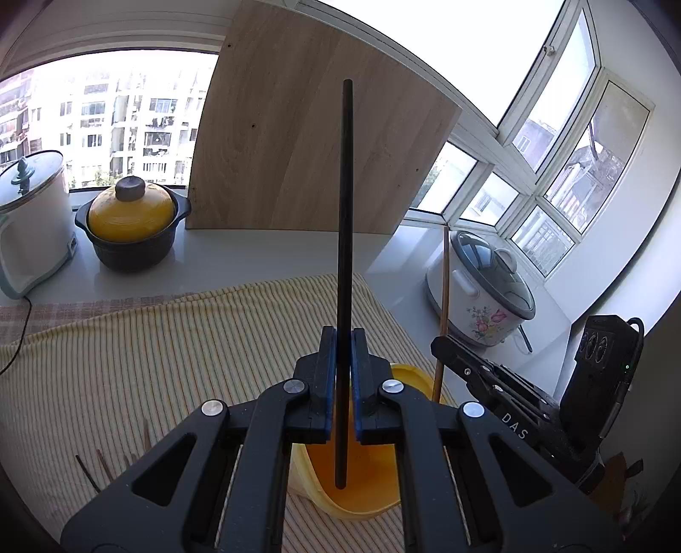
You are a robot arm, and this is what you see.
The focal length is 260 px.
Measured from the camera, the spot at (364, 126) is 458 mm away.
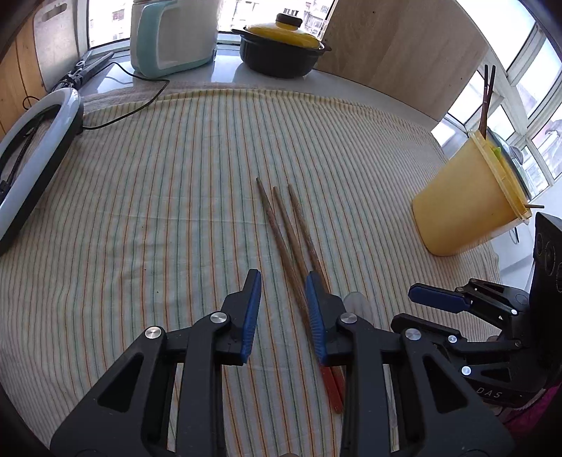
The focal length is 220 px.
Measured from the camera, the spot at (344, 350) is 64 mm away.
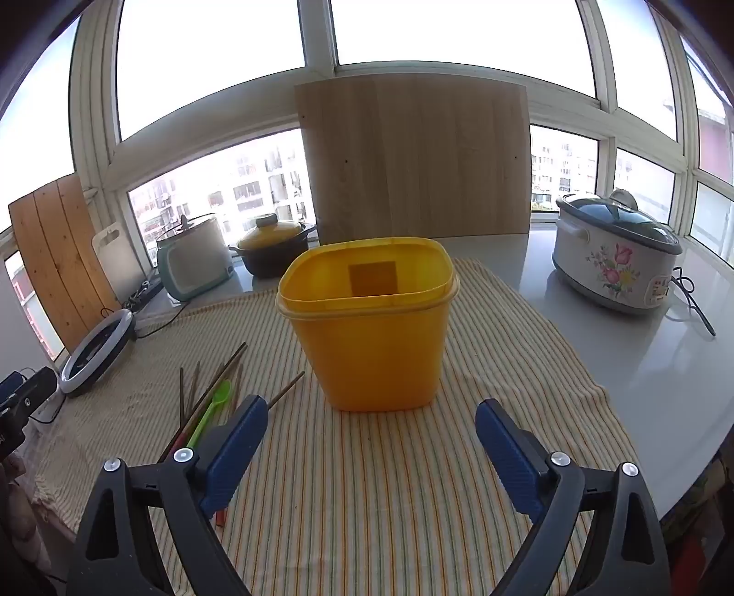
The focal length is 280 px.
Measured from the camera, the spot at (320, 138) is 518 mm away.
